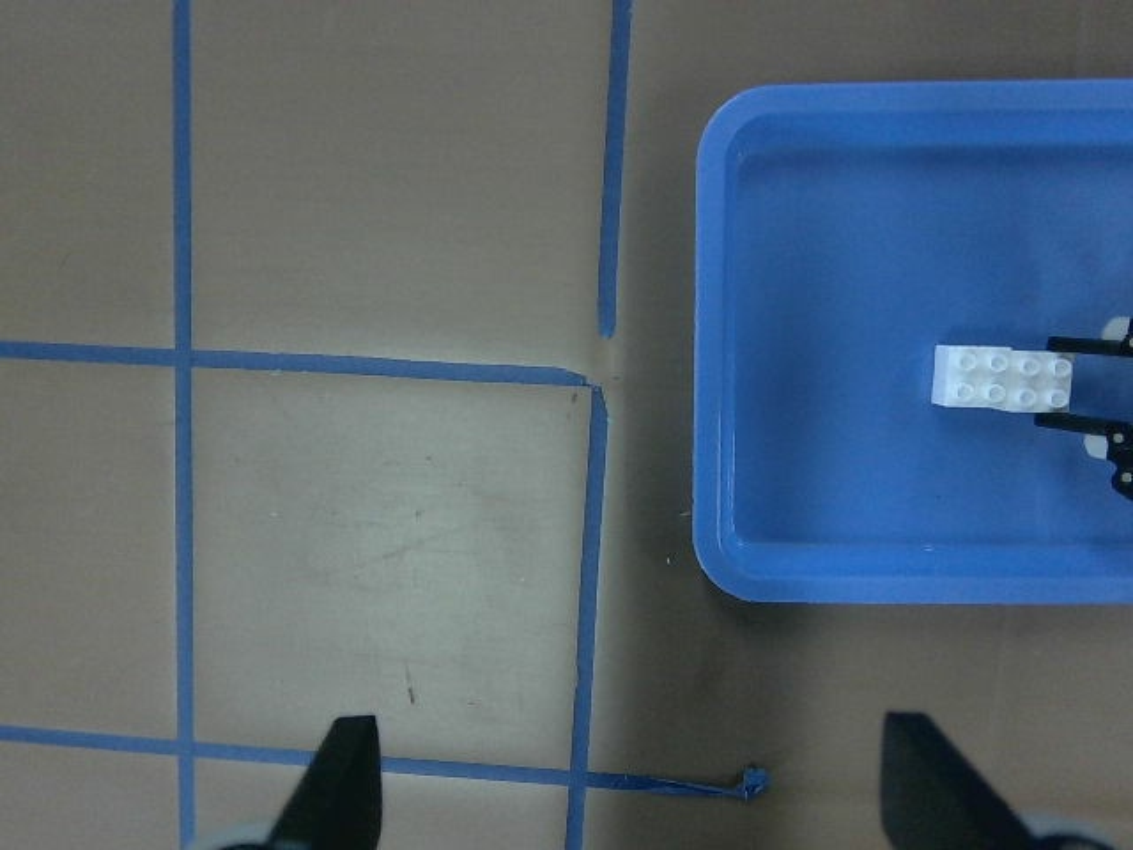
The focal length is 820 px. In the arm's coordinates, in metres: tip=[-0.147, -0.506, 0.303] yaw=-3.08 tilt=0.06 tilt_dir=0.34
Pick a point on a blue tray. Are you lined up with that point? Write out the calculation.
Blue tray: at (882, 222)
Spot straight below the gripper: (622, 462)
Error right in the picture ≈ 0.140 m
Error up in the picture ≈ 0.132 m
Picture right, in the arm's axes = (cos(yaw), sin(yaw)) = (cos(-3.08), sin(-3.08)) = (-0.998, -0.062)
Picture up, in the arm's axes = (-sin(yaw), cos(yaw)) = (0.062, -0.998)
Move = error right × picture right + error up × picture up = 0.140 × (-0.998, -0.062) + 0.132 × (0.062, -0.998) = (-0.132, -0.140) m
Target = tip + move = (-0.147, -0.506) + (-0.132, -0.140) = (-0.279, -0.646) m
Distance to move = √((-0.132)² + (-0.140)²) = 0.192 m
Lined up (within 0.02 m)? 0.192 ≥ 0.02, so no
